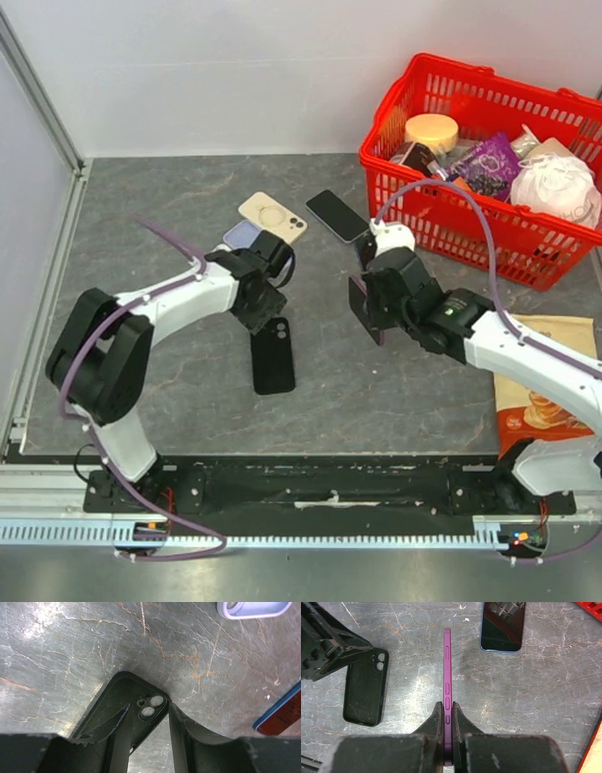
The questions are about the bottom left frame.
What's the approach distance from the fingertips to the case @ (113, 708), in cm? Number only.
1
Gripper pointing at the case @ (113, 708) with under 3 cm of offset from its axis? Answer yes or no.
No
